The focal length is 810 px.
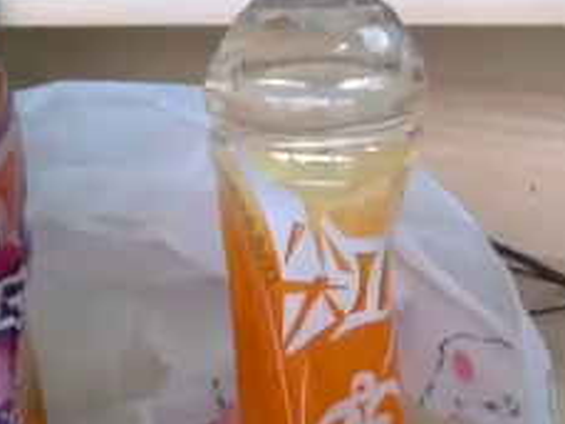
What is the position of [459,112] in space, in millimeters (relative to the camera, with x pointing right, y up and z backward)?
(110, 61, -526)

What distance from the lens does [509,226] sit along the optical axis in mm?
541

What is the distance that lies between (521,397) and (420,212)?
0.09 m

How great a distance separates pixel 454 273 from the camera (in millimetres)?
327

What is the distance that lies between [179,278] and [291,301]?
0.462ft

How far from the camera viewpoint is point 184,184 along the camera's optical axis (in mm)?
351

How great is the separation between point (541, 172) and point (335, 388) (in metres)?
0.32

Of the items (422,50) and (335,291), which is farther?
(422,50)

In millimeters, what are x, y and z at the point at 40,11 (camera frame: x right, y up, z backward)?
(-140, 114, -472)

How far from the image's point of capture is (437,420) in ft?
1.01

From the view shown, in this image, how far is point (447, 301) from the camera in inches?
12.78

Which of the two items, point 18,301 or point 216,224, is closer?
point 18,301

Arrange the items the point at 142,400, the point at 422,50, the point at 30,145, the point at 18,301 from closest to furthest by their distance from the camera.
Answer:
the point at 18,301
the point at 30,145
the point at 142,400
the point at 422,50

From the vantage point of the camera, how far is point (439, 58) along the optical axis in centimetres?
51.7

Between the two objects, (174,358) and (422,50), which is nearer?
(174,358)

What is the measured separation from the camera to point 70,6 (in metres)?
0.47

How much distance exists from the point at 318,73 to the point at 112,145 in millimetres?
138

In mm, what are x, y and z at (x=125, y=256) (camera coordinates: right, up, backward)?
(-70, -20, -356)

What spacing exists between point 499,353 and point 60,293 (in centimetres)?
18.9

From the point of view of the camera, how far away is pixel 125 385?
379 millimetres

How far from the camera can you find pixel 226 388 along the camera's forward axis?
0.37 meters

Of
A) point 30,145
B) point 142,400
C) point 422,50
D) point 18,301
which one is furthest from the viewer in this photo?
point 422,50

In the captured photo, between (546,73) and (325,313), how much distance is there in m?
0.32
